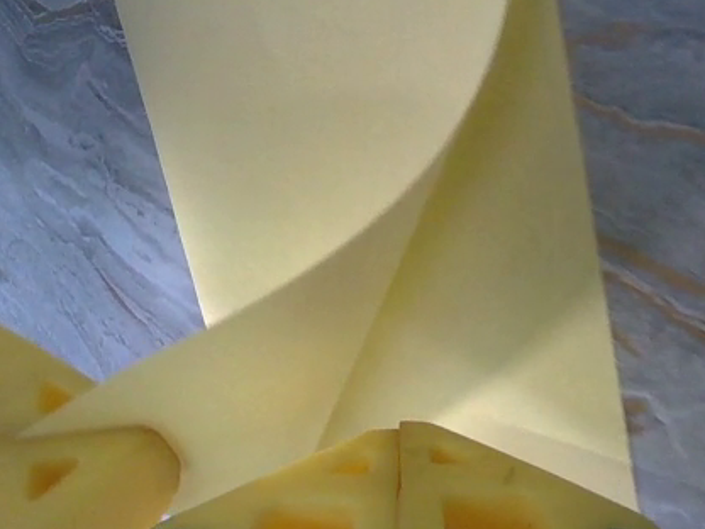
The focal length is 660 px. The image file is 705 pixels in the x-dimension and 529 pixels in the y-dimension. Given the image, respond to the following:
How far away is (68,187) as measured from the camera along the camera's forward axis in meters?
0.193

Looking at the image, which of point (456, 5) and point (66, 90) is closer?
point (456, 5)

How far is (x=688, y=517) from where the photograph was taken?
0.092 meters

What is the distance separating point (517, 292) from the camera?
100mm

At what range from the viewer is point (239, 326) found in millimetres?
108

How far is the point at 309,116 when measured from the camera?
0.387 feet

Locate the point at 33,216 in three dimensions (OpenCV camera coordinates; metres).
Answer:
(-0.102, -0.016, 0.217)

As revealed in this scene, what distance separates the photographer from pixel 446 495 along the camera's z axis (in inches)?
2.87

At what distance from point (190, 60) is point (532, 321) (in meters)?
0.087

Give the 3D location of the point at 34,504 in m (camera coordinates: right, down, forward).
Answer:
(-0.039, 0.030, 0.087)

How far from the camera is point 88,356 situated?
0.221m

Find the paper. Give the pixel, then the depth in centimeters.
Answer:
(339,56), 10.9 centimeters

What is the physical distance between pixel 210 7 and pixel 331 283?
60mm

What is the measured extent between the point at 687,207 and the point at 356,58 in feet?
0.183

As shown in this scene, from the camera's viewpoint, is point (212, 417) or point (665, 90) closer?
point (665, 90)

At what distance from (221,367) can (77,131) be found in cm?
10.6

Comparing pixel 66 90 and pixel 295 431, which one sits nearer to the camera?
pixel 295 431

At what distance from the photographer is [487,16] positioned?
8.8cm
